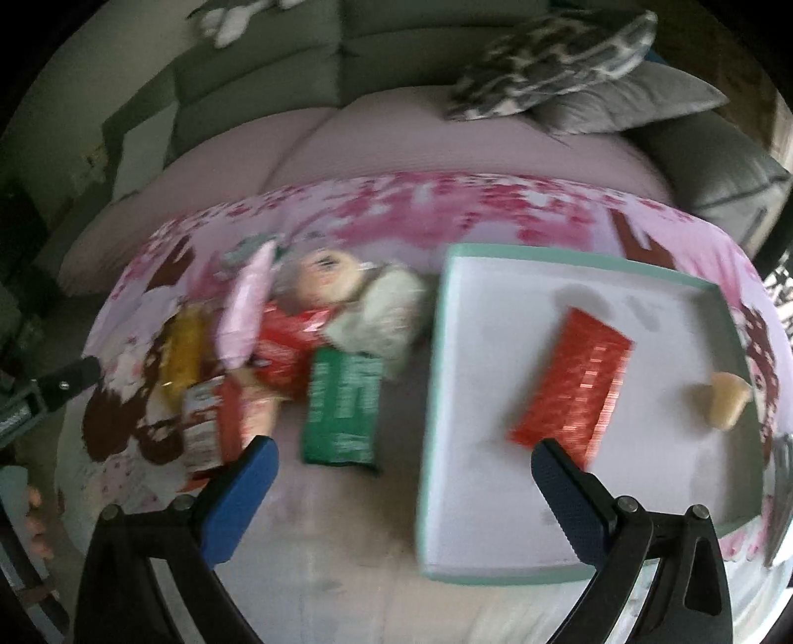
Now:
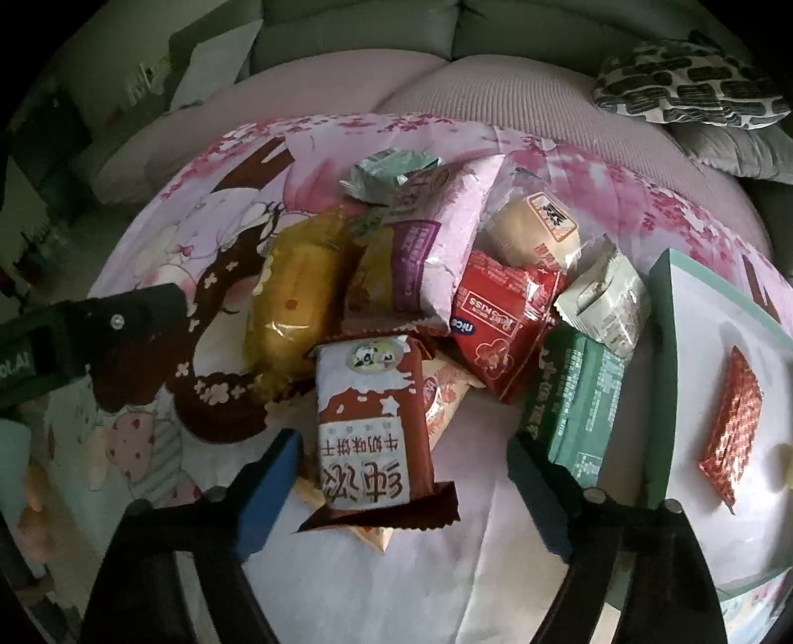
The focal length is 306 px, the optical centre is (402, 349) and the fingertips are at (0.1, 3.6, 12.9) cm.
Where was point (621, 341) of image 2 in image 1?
[391, 342]
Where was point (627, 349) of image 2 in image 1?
[401, 347]
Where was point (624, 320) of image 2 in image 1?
[391, 326]
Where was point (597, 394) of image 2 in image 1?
[345, 389]
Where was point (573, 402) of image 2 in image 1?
[324, 398]
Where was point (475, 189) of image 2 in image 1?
[249, 276]
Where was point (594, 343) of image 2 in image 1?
[338, 353]
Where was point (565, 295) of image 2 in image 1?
[335, 321]
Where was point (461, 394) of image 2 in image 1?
[275, 406]
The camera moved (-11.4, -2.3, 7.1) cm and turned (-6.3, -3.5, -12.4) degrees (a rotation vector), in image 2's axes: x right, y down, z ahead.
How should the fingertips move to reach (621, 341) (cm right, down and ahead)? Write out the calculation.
Same point in image 1: (391, 342)
Lens distortion: too large to triangulate
Depth by eye ~ 13.7 cm
Right of the camera ~ 12.1 cm
Down from the camera ~ -0.5 cm
From the fingertips = (right, down, depth) - fingertips = (12.1, -0.5, 13.7) - (0.1, 3.6, 12.9) = (12.0, -4.1, 0.8) cm
Between the fingers? no
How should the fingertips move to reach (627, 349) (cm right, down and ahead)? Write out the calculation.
Same point in image 1: (401, 347)
Lens distortion: too large to triangulate
Depth by eye ~ 13.8 cm
Right of the camera ~ 12.7 cm
Down from the camera ~ 0.0 cm
From the fingertips = (right, down, depth) - fingertips = (12.7, 0.0, 13.8) - (0.1, 3.6, 12.9) = (12.6, -3.6, 0.9) cm
Between the fingers? no
